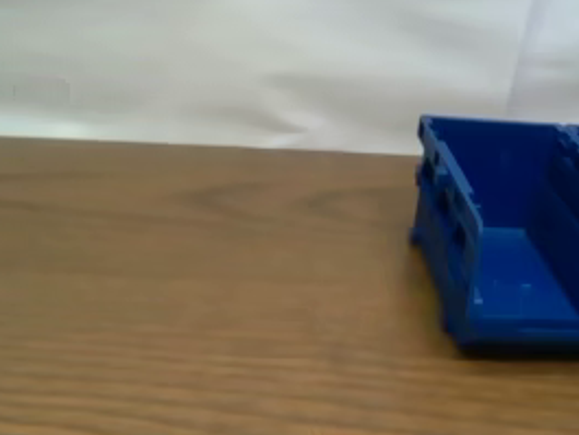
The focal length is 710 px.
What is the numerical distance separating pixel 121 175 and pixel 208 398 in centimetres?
24.9

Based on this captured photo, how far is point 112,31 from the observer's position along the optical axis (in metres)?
0.547

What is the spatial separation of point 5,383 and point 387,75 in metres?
0.370

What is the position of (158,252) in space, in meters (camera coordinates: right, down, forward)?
(-0.083, 0.023, 0.451)

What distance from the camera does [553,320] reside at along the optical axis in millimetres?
358

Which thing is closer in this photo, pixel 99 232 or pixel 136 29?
pixel 99 232

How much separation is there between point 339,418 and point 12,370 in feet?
0.534

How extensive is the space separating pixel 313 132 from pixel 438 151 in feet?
0.633

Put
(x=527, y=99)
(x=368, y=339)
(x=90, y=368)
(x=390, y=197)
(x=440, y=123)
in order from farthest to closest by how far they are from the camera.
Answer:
(x=527, y=99)
(x=390, y=197)
(x=440, y=123)
(x=368, y=339)
(x=90, y=368)

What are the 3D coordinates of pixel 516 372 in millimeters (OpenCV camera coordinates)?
(121, 82, 370)

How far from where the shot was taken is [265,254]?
458mm

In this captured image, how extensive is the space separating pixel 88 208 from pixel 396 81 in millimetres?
258

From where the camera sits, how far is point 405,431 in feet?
1.070

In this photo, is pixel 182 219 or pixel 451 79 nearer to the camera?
pixel 182 219

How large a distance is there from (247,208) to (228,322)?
13.4 cm

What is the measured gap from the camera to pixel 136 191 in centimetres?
51.9

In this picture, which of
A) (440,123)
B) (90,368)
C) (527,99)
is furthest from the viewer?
(527,99)

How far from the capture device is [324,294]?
0.421 metres

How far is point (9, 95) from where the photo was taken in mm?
569

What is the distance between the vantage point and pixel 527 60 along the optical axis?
1.854ft

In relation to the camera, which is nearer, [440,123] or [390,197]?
[440,123]

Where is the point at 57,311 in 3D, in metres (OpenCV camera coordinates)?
(-0.129, 0.053, 0.391)

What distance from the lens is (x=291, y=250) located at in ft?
1.519
